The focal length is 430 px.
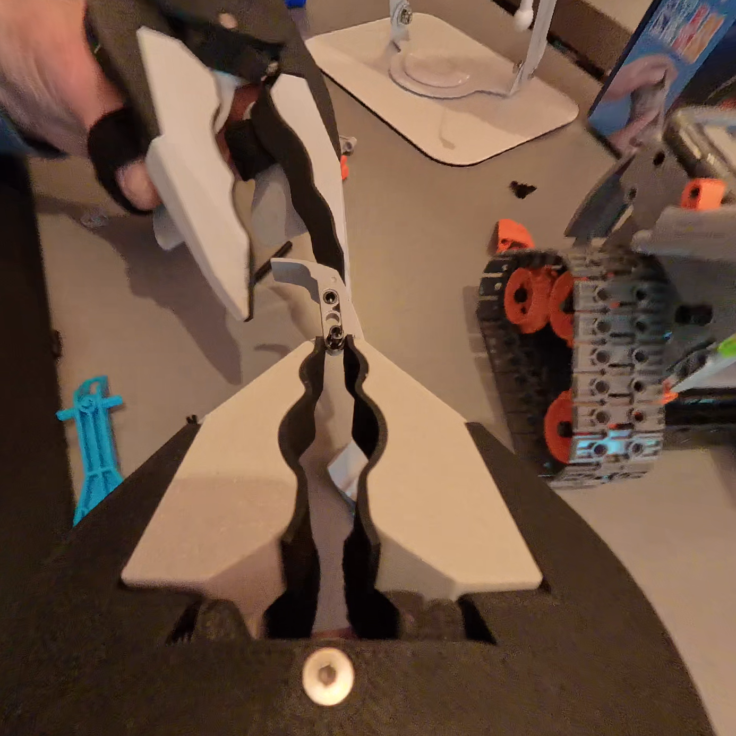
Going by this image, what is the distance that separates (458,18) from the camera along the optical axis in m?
0.485

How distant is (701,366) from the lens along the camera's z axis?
17.1 cm

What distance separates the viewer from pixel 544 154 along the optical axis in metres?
0.366

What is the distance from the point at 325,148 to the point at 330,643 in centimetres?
19.2

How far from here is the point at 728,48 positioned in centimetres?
29.3

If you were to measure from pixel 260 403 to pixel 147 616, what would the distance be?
1.98 inches

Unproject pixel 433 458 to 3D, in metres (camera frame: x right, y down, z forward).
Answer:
(0.013, 0.018, 0.086)

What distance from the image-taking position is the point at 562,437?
0.678 ft

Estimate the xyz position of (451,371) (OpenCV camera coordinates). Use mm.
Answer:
(44, 3, 241)

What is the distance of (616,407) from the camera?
0.585 feet

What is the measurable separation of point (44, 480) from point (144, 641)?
0.528ft

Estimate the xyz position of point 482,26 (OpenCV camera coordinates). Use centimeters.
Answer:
(11.8, -36.2, 48.1)

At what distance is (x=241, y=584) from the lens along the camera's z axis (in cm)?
6.3

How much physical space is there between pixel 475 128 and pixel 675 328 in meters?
0.263

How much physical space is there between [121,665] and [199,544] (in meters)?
0.020

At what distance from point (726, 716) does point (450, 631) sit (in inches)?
7.71

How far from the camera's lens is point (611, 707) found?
2.04 inches

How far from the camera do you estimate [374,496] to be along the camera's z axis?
0.077 metres
